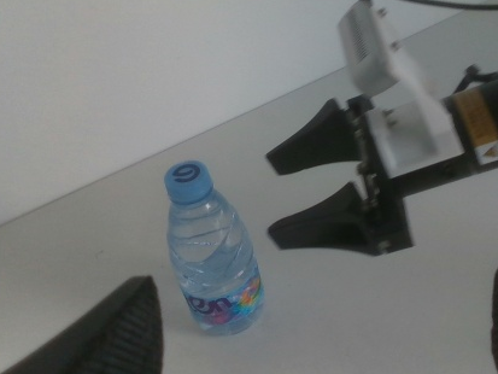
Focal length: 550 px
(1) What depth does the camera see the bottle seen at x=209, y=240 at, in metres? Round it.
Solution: Approximately 0.42m
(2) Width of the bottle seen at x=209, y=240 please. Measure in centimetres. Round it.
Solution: Approximately 6cm
